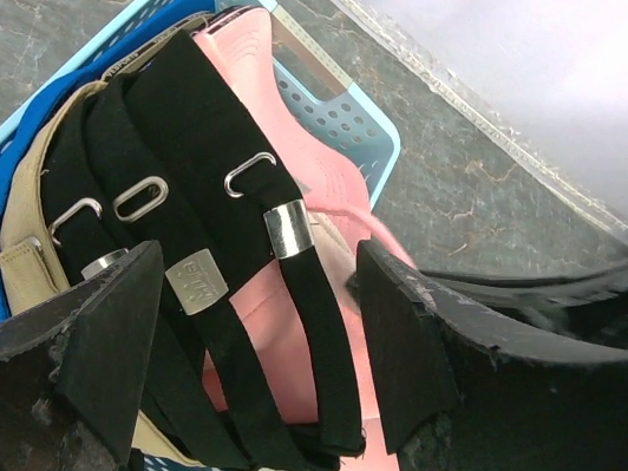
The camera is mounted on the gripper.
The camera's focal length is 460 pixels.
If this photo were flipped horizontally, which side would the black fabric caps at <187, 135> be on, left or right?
right
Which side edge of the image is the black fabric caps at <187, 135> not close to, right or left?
right
